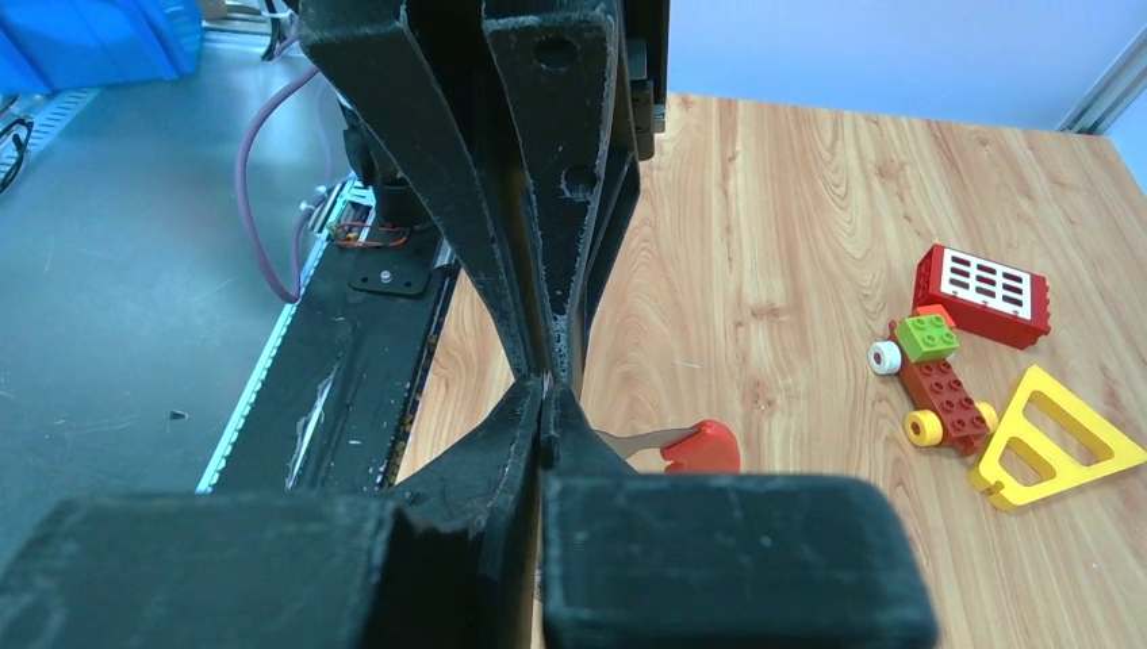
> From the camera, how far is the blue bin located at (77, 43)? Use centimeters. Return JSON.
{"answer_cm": 64.2}
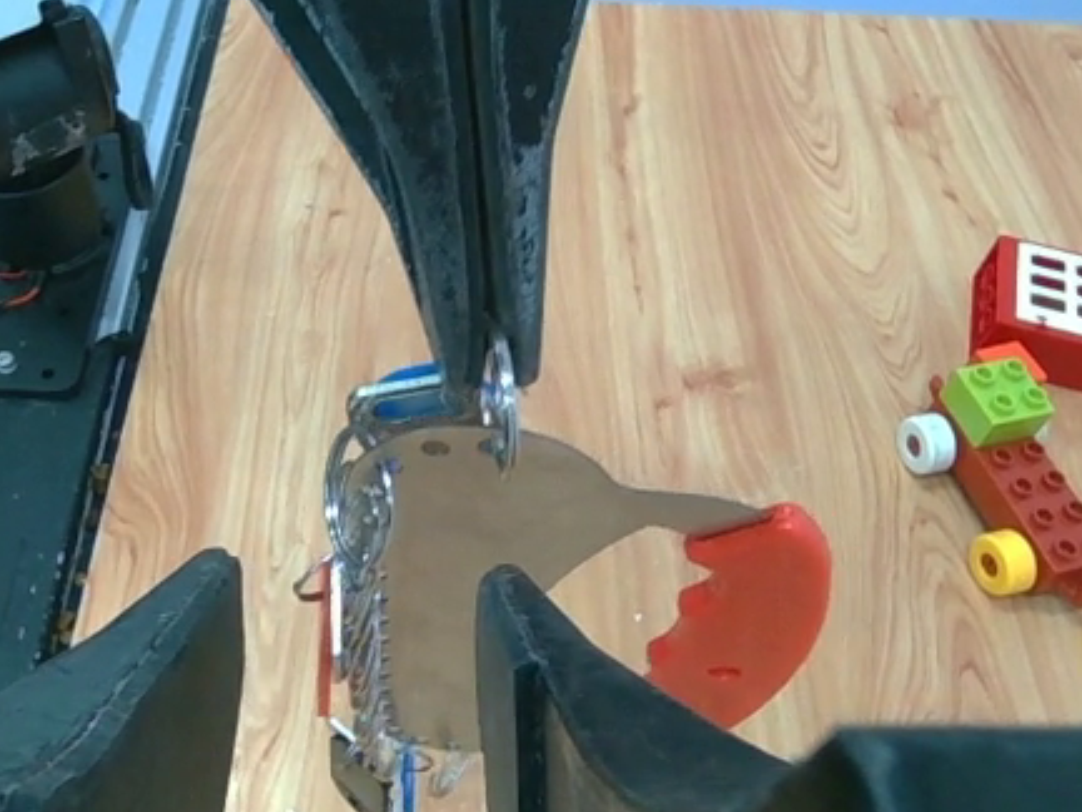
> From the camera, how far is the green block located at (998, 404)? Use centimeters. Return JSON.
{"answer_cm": 46.4}
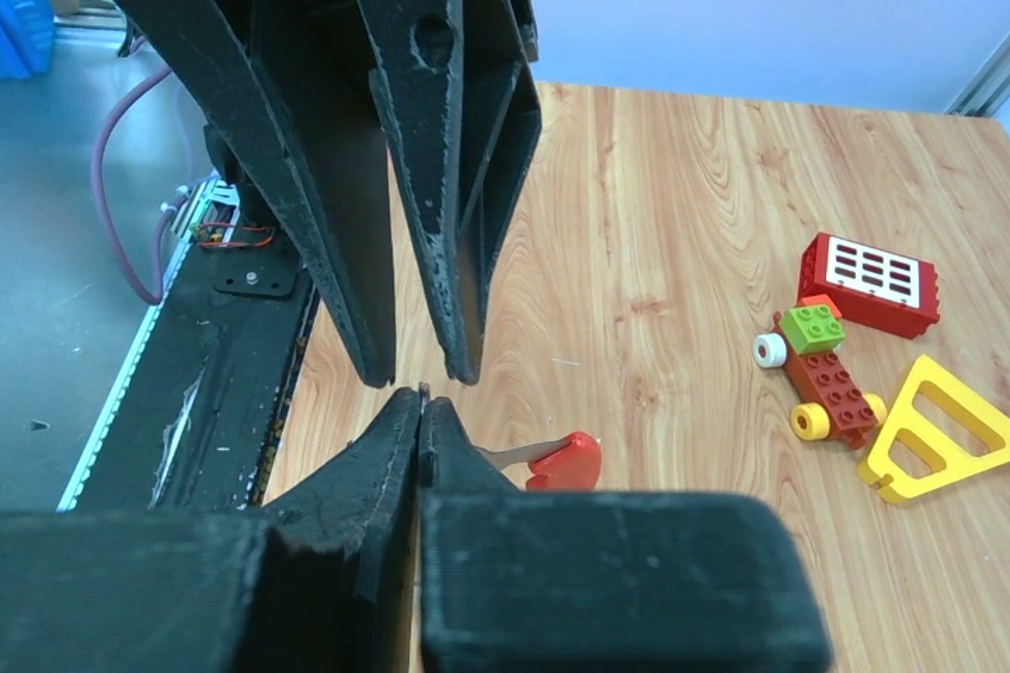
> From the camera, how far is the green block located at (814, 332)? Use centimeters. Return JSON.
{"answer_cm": 45.3}
